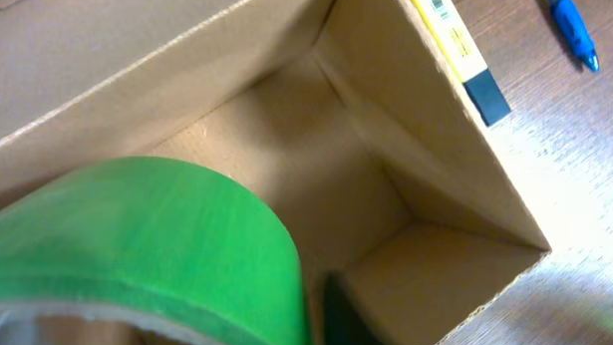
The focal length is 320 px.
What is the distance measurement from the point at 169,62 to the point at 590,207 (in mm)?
298

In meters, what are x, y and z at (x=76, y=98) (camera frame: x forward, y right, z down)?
(0.100, -0.072, -0.023)

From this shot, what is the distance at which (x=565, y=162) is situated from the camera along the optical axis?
0.24m

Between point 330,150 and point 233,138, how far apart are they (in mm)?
61

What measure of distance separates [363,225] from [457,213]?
2.54 inches

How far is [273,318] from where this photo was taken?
2.68 inches

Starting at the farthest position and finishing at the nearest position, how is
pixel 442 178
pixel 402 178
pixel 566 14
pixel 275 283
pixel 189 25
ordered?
1. pixel 566 14
2. pixel 402 178
3. pixel 442 178
4. pixel 189 25
5. pixel 275 283

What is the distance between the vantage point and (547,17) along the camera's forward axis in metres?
0.23

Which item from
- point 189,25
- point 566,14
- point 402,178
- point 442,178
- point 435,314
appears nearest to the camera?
point 189,25

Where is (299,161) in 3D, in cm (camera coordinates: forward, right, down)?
(20.5, -0.4, -0.7)

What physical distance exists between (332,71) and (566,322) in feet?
0.82

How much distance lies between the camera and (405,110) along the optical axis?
147 mm

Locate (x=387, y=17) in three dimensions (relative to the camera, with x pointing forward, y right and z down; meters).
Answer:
(0.121, 0.030, -0.058)

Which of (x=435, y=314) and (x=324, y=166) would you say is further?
(x=324, y=166)

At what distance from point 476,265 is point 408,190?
0.07m

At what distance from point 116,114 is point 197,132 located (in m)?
0.08

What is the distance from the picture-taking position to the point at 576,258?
241 millimetres

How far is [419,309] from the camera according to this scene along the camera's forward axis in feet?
0.47

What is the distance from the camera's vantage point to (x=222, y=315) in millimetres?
59

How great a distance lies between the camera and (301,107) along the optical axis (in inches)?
8.09

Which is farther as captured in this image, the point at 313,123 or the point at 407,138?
the point at 313,123

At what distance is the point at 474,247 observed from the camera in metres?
0.15
